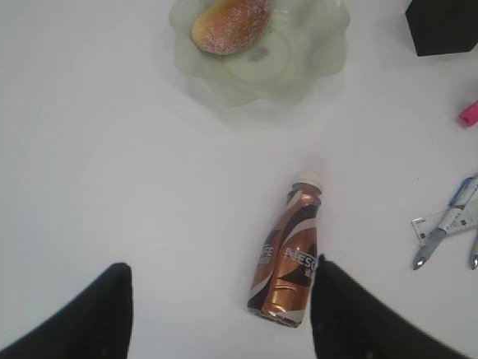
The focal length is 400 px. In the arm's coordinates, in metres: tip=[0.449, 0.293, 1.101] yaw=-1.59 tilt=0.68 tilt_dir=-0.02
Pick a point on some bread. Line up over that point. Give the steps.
Bread: pixel (229, 26)
Going straight down, the gripper lands at: (218, 309)
Offset right in the picture ≈ 0.012 m
Offset up in the picture ≈ 0.324 m
Picture right, in the arm's axes = (cos(yaw), sin(yaw)) = (cos(-1.59), sin(-1.59)) = (-0.019, -1.000)
Picture up, in the arm's axes = (-sin(yaw), cos(yaw)) = (1.000, -0.019)
Move = offset right · picture right + offset up · picture up = 0.012 · (-0.019, -1.000) + 0.324 · (1.000, -0.019) = (0.324, -0.018) m
Goal = tip + move = (0.449, 0.293) + (0.324, -0.018) = (0.773, 0.275) m
Length of the move = √(0.324² + (-0.018)²) = 0.324 m
Lined up before the move (within 0.02 m)? 0.324 ≥ 0.02, so no
